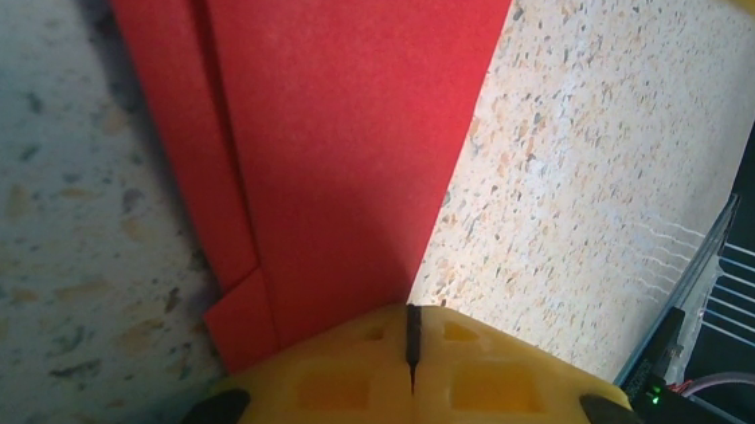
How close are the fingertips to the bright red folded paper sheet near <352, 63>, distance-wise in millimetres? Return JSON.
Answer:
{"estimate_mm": 53}
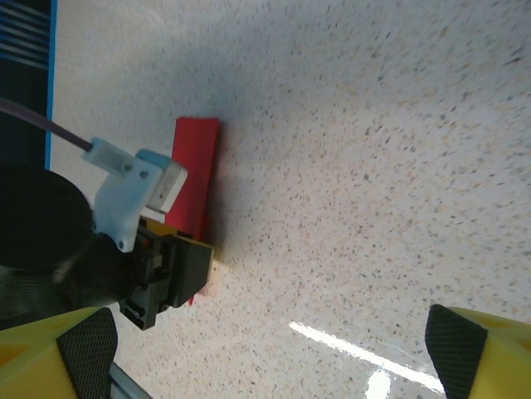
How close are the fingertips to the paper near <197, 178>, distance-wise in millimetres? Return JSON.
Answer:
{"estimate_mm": 266}
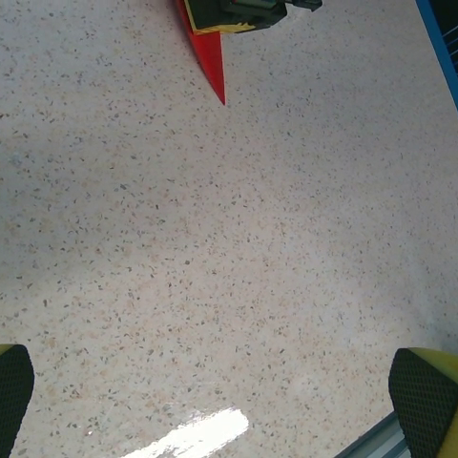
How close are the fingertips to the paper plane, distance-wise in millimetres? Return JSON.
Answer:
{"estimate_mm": 306}
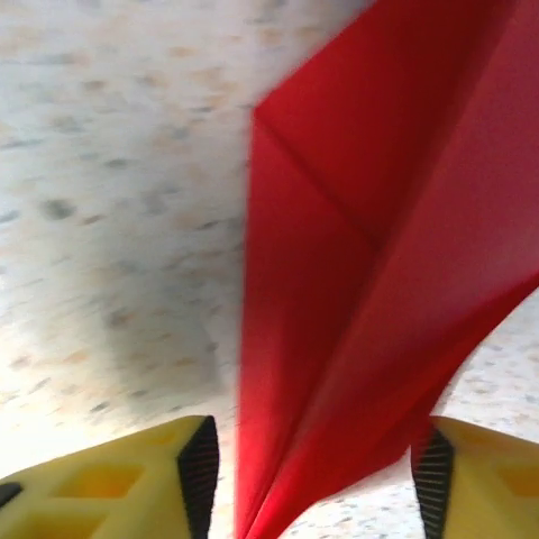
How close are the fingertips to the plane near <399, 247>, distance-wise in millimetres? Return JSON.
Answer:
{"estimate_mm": 45}
